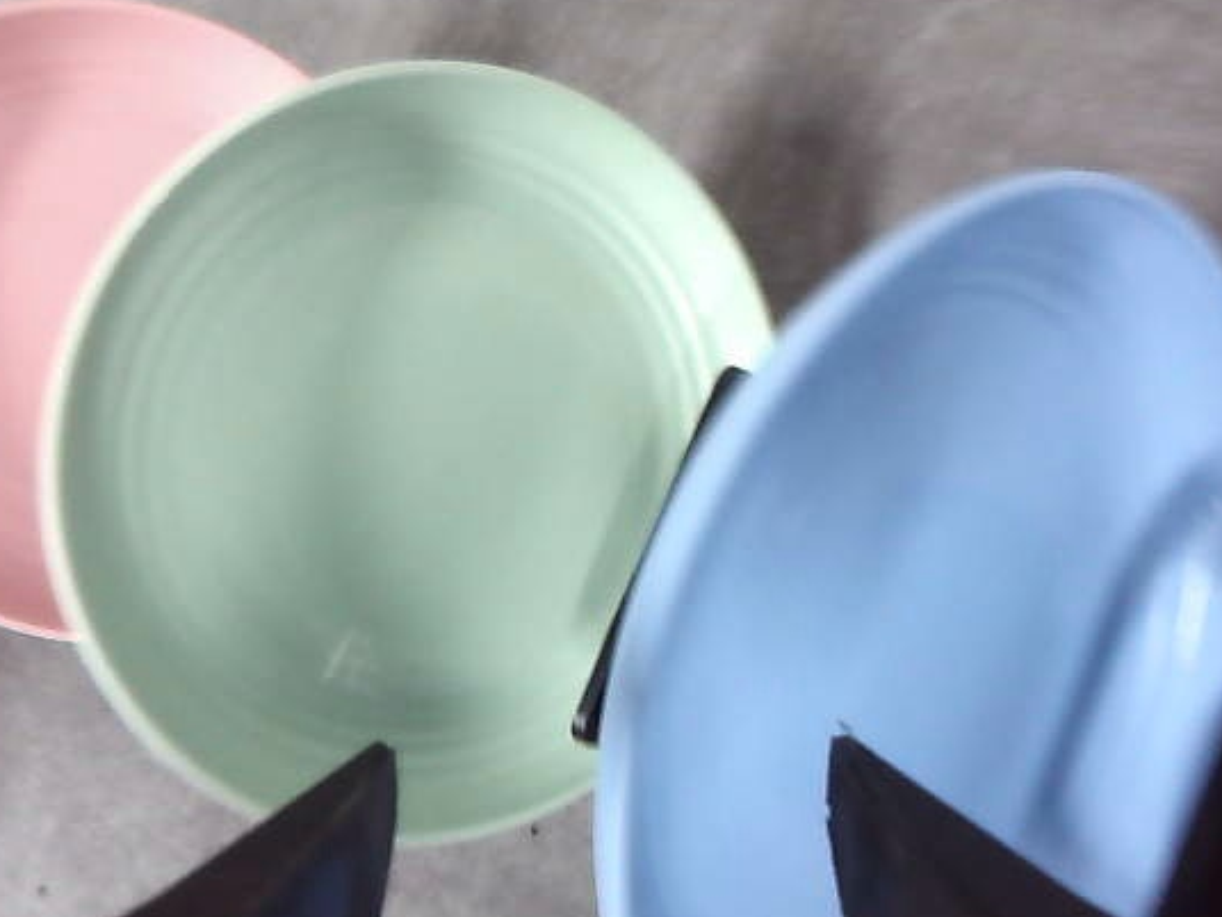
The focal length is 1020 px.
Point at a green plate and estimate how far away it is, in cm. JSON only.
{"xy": [397, 350], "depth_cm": 27.9}
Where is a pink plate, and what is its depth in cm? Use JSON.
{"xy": [23, 122], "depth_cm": 30.9}
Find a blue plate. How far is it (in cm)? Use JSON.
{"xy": [976, 532], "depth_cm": 21.8}
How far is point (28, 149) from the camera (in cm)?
31.3
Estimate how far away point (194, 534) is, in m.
0.25
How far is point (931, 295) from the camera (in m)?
0.17
